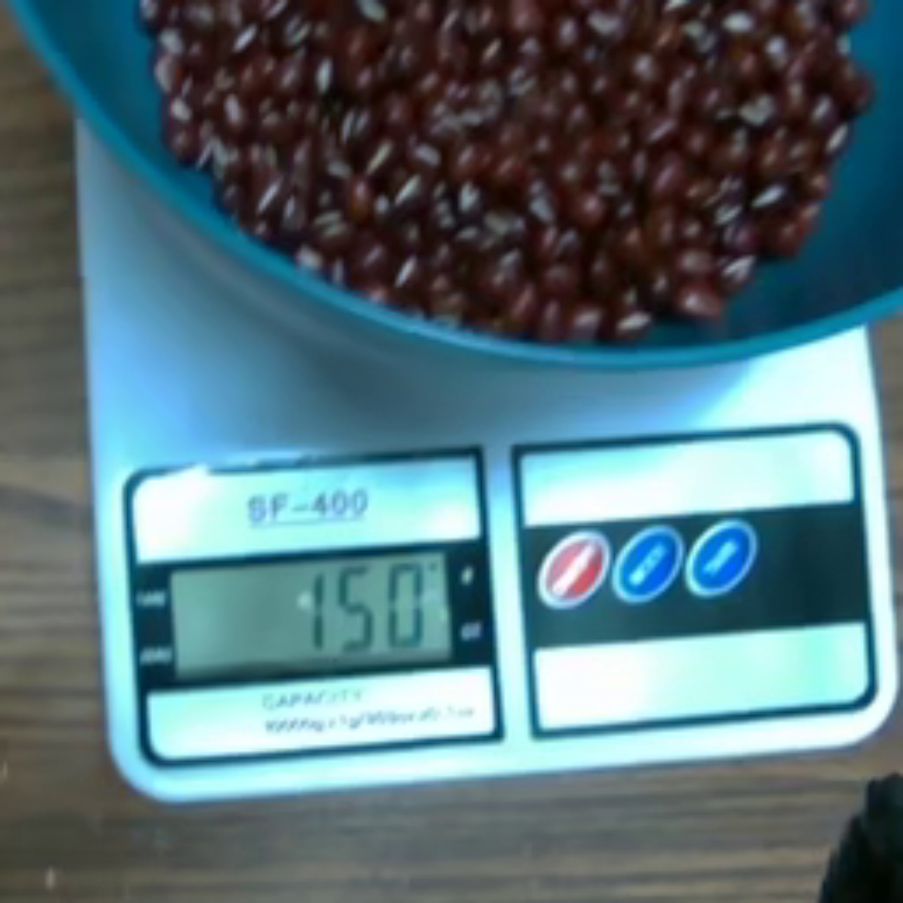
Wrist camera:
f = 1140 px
<question>Edge to edge, how wide is the display near x=320, y=614?</question>
<answer>about 0.020 m</answer>
<question>How far is the white scale near x=467, y=568 to the display near x=320, y=614?</question>
<answer>about 0.029 m</answer>
<question>What is the real-world size of the display near x=320, y=614 at its longest?</question>
<answer>about 0.051 m</answer>
<question>how far away is the white scale from the camera in this shot</question>
<answer>about 0.215 m</answer>
